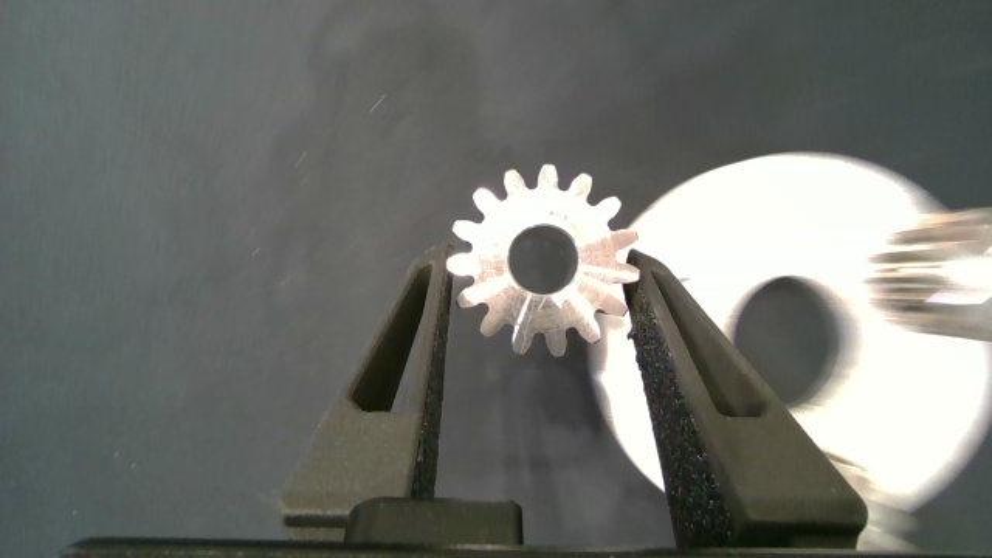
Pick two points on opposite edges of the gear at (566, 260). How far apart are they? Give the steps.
Physical span ≈ 3.7 cm
Edge pixels: (461, 253), (634, 266)
Apparent span = √((634 - 461)² + (266 - 253)²) = 173 px
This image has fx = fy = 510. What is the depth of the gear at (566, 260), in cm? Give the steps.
Distance from the camera = focal length × physical span / apparent span = 510 × 3.7 / 173 = 10.9 cm
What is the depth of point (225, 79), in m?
0.195
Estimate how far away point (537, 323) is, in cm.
11.0
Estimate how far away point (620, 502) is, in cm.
18.9
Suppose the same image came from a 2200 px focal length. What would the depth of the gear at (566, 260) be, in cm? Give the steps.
Distance from the camera = focal length × physical span / apparent span = 2200 × 3.7 / 173 = 47.1 cm
